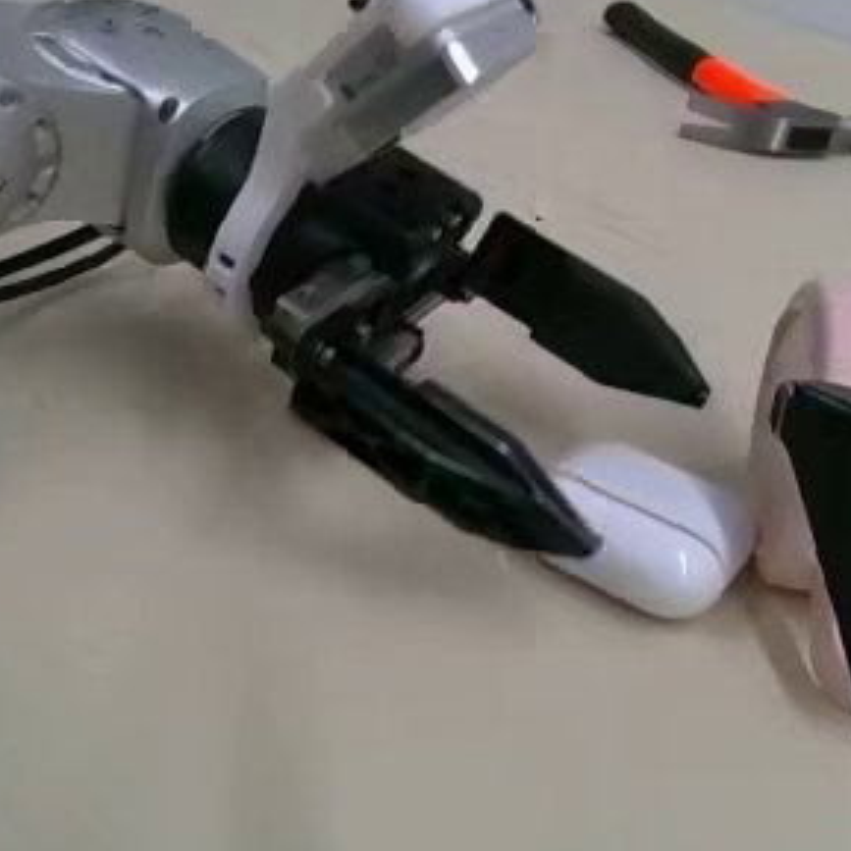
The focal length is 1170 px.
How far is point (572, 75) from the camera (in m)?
0.664
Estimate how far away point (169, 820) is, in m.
0.223
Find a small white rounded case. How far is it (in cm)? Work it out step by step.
Pixel: (655, 528)
Edge pixels: (613, 595), (672, 467)
Span in pixels = sqrt((672 - 613)^2 + (595 - 467)^2) = 141 px
Physical span ≈ 3.5 cm
Depth = focal length * physical span / span in pixels = 1170 * 3.5 / 141 = 29.0 cm
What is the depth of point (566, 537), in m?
0.258
